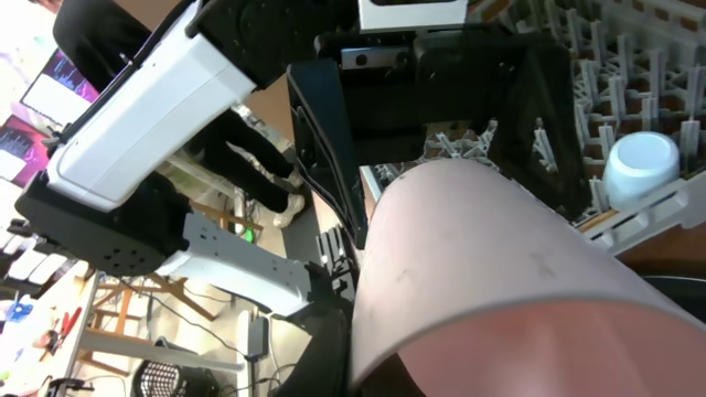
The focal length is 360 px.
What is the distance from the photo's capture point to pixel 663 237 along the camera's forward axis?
0.425m

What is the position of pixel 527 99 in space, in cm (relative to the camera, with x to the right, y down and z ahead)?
(8.8, -4.8, 17.7)

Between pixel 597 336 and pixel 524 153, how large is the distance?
0.118 m

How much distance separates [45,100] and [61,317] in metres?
1.538

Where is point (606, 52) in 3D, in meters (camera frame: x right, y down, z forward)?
(0.406, -0.230, 0.561)

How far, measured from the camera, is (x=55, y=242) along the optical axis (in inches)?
12.68

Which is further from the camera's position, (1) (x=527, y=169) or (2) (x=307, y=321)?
(2) (x=307, y=321)

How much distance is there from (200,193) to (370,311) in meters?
3.268

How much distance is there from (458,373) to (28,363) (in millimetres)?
1952

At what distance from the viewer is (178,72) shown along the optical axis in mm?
231

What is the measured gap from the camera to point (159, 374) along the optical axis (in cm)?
189.6

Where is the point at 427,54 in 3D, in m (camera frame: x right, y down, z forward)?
(0.036, -0.067, 0.167)

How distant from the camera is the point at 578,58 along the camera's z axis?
587 mm

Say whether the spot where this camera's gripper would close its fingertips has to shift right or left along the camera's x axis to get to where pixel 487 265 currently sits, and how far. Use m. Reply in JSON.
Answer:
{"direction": "right", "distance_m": 0.025}

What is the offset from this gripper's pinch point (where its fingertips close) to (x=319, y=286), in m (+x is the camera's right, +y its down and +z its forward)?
(-0.044, 0.094, 0.426)

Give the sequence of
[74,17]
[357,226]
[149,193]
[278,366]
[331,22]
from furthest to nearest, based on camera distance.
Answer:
1. [278,366]
2. [74,17]
3. [149,193]
4. [331,22]
5. [357,226]

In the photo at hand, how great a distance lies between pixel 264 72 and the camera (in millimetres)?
233

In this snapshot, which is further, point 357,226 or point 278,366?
point 278,366

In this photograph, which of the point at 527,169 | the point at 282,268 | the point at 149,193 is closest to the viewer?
the point at 527,169

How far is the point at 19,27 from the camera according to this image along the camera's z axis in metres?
2.001

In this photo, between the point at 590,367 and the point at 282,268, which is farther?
the point at 282,268

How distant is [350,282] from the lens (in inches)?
25.09

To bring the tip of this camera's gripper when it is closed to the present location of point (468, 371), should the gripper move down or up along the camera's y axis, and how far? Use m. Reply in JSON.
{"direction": "down", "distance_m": 0.020}

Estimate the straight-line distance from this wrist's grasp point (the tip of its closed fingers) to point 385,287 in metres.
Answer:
0.027

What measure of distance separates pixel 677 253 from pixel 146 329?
3.245 m

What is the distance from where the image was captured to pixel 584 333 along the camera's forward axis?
0.320 feet

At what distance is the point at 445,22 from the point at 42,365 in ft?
5.958
